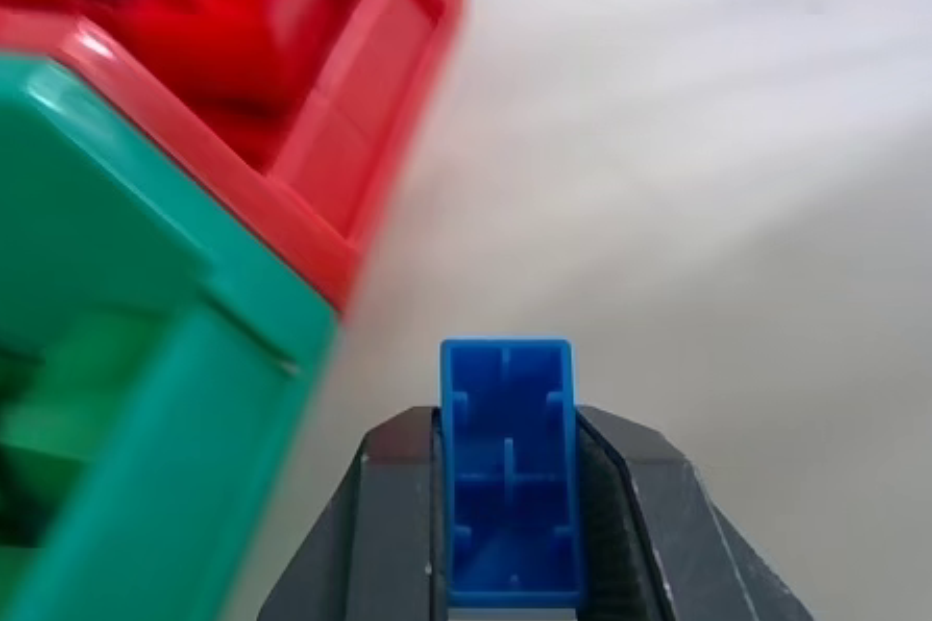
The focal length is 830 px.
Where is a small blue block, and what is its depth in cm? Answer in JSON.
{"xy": [509, 392], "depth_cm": 9.3}
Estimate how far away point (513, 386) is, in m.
0.094
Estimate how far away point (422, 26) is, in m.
0.224
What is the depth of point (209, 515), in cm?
13.2
